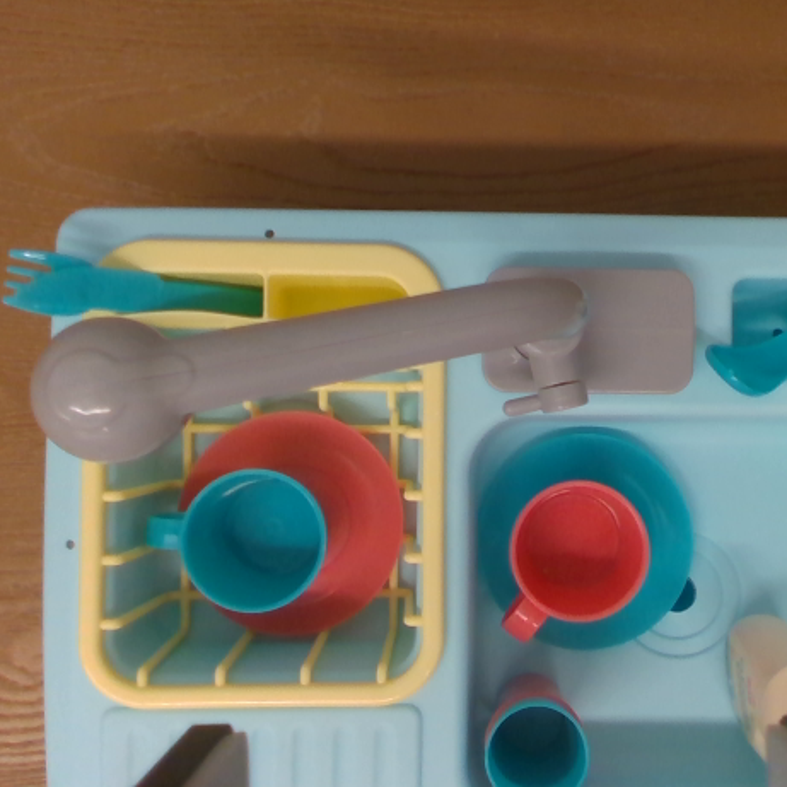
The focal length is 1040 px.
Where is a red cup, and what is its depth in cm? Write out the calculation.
Location: (577, 552)
Opposite edges: (511, 555), (647, 570)
Apparent span = √((647 − 511)² + (570 − 555)²) = 137 px
Physical span ≈ 5.7 cm
Distance from the camera = focal length × physical span ÷ apparent span = 1040 × 5.7 ÷ 137 = 43.3 cm
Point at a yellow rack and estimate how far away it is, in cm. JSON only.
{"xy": [412, 531], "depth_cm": 45.3}
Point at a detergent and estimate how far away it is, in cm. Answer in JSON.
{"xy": [775, 668], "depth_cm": 41.6}
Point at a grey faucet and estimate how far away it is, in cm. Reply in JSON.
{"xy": [301, 352], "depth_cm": 24.5}
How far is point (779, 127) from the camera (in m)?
0.524
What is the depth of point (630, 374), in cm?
40.5
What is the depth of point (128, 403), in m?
0.228
